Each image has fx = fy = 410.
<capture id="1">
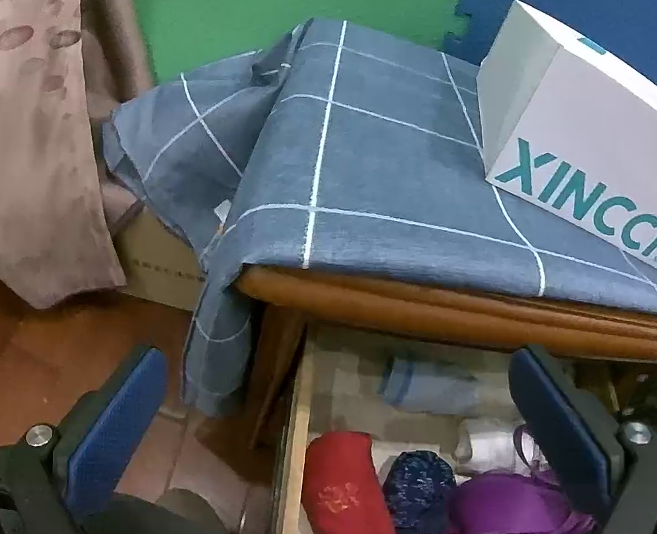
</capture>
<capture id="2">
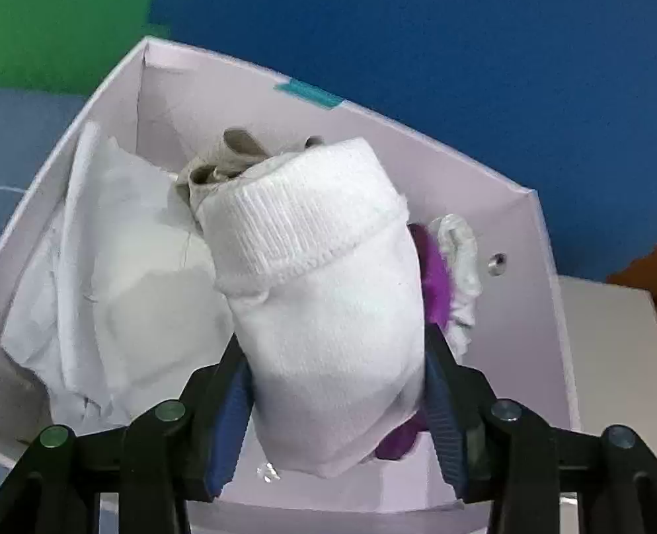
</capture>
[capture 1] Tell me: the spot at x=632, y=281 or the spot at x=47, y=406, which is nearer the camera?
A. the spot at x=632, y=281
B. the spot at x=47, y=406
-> A
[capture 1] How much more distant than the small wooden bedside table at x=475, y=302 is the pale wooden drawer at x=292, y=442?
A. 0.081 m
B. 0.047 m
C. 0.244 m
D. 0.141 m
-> A
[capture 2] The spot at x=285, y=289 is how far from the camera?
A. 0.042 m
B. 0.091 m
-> B
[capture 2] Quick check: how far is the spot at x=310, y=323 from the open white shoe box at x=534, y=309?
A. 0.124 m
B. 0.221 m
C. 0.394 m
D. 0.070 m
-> B
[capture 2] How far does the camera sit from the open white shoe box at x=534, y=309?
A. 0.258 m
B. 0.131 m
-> A
